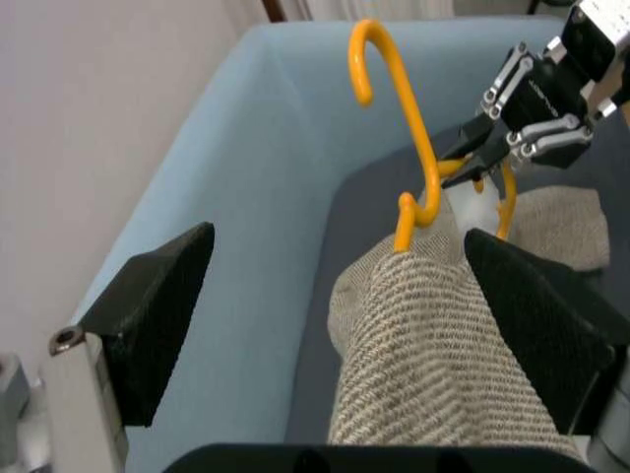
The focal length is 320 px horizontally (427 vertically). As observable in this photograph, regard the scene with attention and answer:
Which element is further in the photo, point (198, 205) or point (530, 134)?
point (198, 205)

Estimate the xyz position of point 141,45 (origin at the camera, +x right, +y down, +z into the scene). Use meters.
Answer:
(-0.326, -0.275, 0.603)

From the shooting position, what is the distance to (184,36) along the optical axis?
0.693 meters

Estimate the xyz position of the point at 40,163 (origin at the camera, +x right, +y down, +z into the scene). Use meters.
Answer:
(-0.386, -0.080, 0.450)

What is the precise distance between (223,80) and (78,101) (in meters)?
0.264

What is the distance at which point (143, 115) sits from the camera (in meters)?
0.601

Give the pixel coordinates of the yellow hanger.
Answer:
(410, 109)

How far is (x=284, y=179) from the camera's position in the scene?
0.741 meters

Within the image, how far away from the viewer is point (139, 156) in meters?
0.588

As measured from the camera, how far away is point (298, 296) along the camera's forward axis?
74.9cm

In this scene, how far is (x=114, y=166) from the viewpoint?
1.791 feet

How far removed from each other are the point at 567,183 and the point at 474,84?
0.222 m

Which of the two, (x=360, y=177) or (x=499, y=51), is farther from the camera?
(x=360, y=177)

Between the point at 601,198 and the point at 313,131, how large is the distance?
1.931ft

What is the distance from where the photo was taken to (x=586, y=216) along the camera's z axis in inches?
18.14

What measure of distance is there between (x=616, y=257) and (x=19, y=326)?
824 mm

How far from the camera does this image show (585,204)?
0.470 meters

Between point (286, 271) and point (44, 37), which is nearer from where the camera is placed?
point (44, 37)
